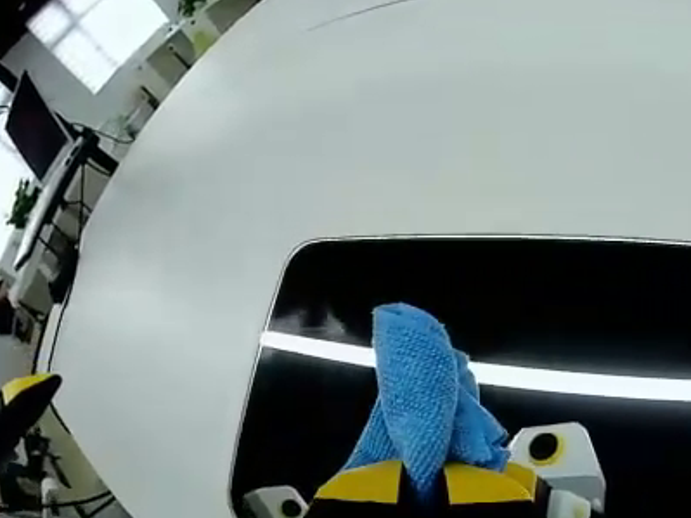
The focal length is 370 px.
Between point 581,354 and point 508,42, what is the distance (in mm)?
252

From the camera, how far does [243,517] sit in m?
0.147

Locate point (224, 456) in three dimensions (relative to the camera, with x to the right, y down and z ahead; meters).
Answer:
(-0.073, 0.108, 0.176)

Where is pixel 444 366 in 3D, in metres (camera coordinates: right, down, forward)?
(0.031, 0.034, 0.109)

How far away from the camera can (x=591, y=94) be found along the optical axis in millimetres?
174

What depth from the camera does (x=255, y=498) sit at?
0.491 ft

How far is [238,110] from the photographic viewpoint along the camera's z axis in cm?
40.2

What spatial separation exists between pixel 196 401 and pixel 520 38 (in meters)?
0.358

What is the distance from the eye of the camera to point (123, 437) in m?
0.234

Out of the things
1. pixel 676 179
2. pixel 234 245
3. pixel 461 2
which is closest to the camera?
pixel 676 179

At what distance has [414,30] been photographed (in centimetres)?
31.1

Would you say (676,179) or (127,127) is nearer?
(676,179)

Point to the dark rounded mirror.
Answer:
[591,321]

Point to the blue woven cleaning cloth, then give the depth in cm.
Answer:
[425, 395], 10.3 cm

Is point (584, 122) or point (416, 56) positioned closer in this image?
point (584, 122)

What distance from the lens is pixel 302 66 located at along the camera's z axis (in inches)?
14.91

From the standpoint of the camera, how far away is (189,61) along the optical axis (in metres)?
4.191

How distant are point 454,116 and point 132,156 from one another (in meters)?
0.643

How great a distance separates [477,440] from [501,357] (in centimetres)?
4.2
